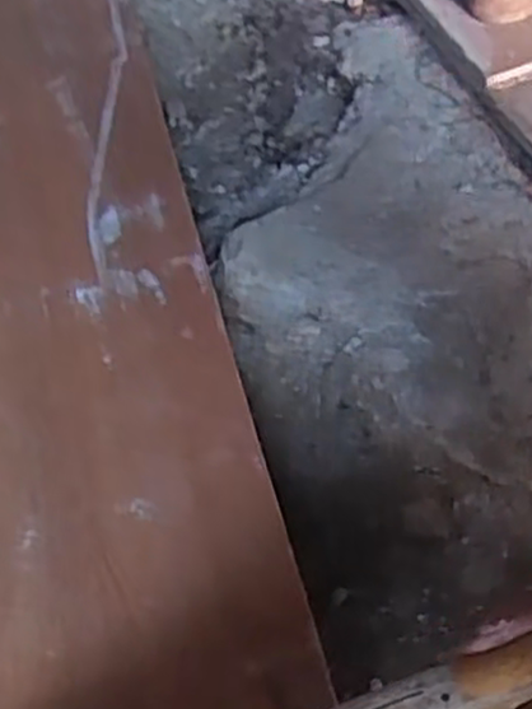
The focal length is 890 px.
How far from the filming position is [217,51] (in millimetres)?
1059

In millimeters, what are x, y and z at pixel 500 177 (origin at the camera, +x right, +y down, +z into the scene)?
(204, -148, 784)

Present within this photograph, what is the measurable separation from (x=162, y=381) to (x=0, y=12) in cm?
56.5

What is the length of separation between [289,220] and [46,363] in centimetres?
23.1

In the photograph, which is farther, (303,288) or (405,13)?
(405,13)

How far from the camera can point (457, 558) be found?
593 millimetres

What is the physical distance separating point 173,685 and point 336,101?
59.5 centimetres

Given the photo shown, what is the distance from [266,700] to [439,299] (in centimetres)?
33.6

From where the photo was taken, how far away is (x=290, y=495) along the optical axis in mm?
673

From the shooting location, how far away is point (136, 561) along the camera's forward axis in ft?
2.00

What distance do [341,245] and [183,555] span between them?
11.58 inches

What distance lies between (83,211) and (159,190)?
0.231 ft

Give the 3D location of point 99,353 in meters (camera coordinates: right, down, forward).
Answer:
(-0.128, 0.004, 0.738)

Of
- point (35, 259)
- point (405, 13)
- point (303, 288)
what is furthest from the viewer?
point (405, 13)

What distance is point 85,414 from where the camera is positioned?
0.69 m

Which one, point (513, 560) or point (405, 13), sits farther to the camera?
point (405, 13)

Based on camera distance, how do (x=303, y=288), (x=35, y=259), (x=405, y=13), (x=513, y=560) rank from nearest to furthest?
(x=513, y=560) < (x=303, y=288) < (x=35, y=259) < (x=405, y=13)

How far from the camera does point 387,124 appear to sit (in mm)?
850

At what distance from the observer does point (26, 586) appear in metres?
0.62

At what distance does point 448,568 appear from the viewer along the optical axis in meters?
0.60

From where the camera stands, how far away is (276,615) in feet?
1.83

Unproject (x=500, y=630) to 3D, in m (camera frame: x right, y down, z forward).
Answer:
(0.098, 0.115, 0.351)
